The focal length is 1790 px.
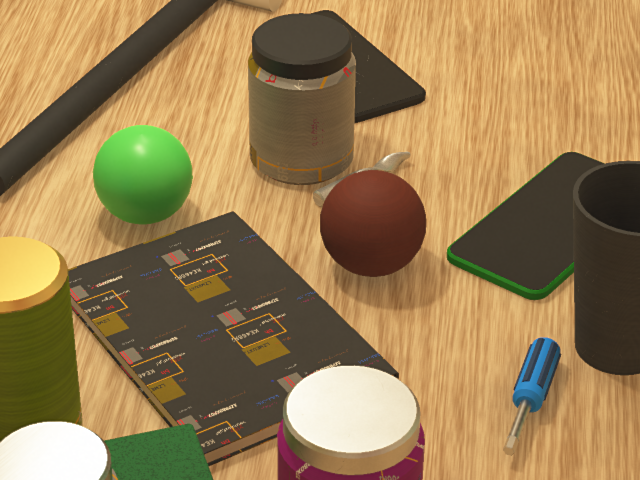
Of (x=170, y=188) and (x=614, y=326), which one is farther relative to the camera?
(x=170, y=188)

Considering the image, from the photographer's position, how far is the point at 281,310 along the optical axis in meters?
1.116

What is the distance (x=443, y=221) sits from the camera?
1.214 meters

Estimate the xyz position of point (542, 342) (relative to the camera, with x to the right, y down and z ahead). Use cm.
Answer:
(13.5, 6.2, 108.2)

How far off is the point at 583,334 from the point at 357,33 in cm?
40.8

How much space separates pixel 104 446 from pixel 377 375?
0.149m

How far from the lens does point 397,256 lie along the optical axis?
1130 mm

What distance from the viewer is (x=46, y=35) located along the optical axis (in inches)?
55.59

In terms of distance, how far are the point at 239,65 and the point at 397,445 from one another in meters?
0.563

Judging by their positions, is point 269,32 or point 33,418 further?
point 269,32

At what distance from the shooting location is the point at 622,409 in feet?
3.484

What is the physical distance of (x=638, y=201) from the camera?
1.082 m

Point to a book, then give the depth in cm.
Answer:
[214, 330], 110.0 cm

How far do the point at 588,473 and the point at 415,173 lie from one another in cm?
31.4

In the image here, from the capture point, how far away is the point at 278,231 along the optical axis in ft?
3.948

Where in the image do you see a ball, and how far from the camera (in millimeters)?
[142, 174], 1164 millimeters

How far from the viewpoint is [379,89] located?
133.5 cm

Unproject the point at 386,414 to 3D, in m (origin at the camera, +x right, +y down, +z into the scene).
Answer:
(0.033, 0.087, 0.892)

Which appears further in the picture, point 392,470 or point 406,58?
point 406,58
